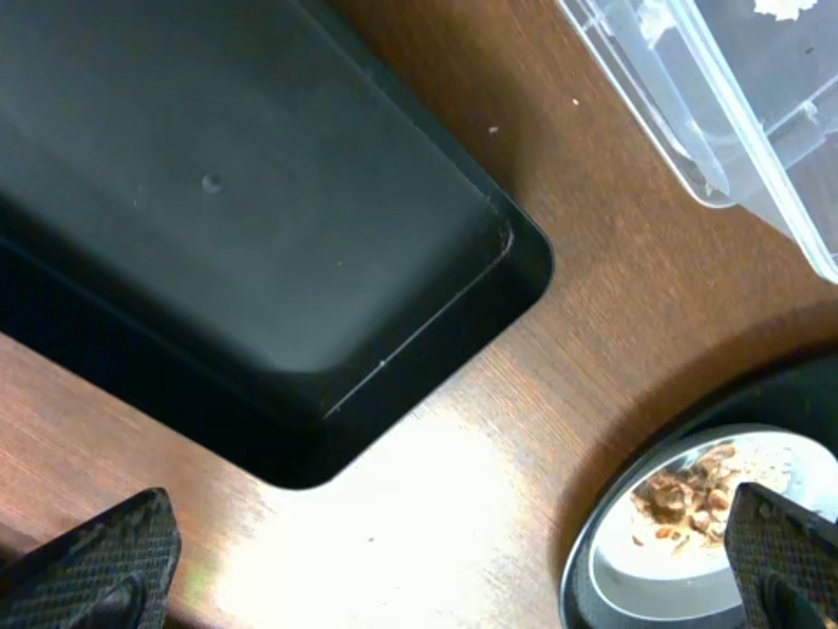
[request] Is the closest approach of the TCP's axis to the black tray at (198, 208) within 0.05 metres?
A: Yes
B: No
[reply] B
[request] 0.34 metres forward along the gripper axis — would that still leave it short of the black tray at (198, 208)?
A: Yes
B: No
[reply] B
